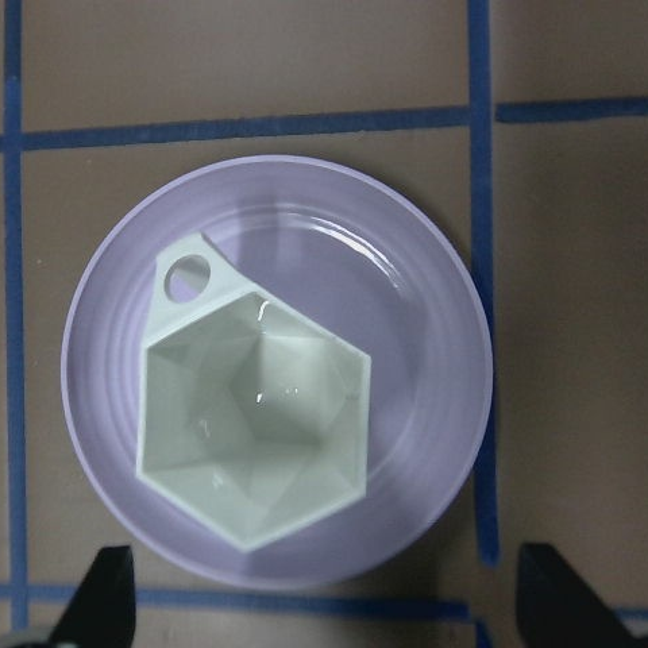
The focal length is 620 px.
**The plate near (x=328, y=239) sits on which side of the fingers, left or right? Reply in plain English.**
Right, no doubt.

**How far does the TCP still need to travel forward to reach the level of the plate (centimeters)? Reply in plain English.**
14.8 cm.

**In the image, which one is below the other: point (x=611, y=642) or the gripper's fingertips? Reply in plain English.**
In the image, point (x=611, y=642) is below the gripper's fingertips.

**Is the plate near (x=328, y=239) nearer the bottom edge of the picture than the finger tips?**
No.

